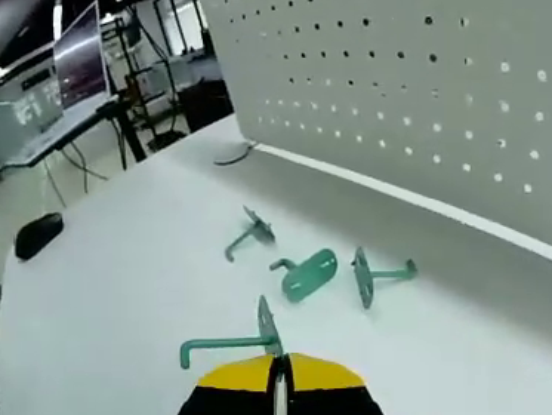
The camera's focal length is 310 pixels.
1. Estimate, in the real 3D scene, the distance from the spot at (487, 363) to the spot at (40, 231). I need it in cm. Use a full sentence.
The distance from the spot at (487, 363) to the spot at (40, 231) is 52.8 cm.
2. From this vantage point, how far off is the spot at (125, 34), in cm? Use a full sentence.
The distance from the camera to the spot at (125, 34) is 247.2 cm.
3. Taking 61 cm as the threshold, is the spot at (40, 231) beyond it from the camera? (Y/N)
N
